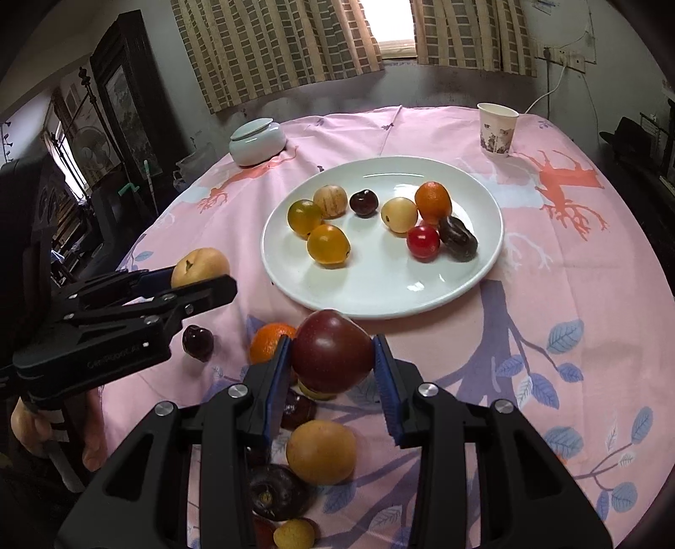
**Express the location of the dark red plum relative to the camera as a 3D vector in mm, with the axes being x right, y down, z forward.**
(-1, 34, 104)

**What is the position of the pear expressed in the camera frame? Axes: x right, y down, z forward. Answer in mm.**
(-84, -5, 147)

**Write the position of the dark cherry relative to the camera as x, y, z, in mm, using the axes x right, y down, z forward.**
(-130, 64, 218)

